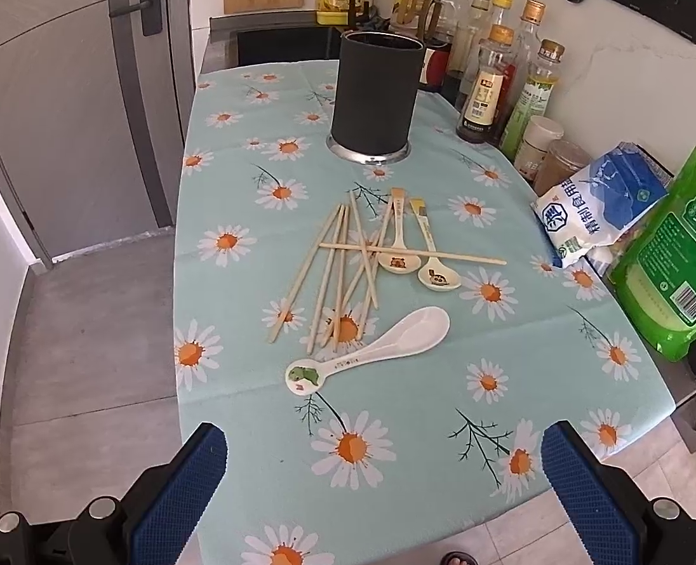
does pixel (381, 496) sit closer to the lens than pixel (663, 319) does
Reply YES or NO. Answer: YES.
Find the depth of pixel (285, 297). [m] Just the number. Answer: 0.361
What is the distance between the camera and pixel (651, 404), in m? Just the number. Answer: 0.300
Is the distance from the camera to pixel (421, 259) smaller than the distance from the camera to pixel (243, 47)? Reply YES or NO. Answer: YES.
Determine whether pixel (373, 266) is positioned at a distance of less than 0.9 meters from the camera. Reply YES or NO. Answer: YES.
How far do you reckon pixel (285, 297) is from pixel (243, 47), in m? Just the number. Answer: 1.063
